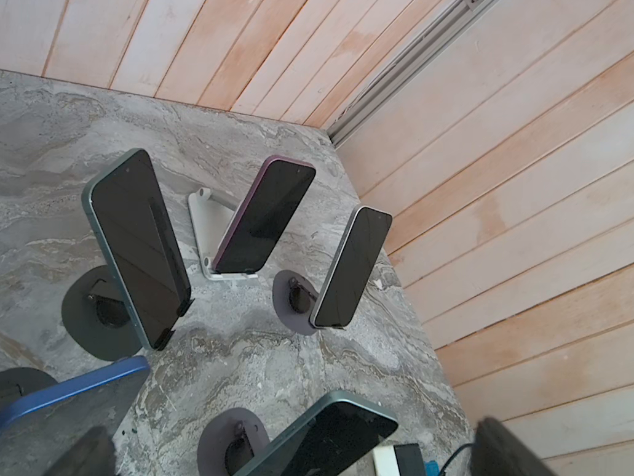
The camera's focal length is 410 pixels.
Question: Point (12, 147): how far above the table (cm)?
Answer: Its height is 0.0 cm.

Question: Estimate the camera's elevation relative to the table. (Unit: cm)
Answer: It's 38.0 cm up.

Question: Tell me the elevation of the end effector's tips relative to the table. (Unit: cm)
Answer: The drop is 29.8 cm.

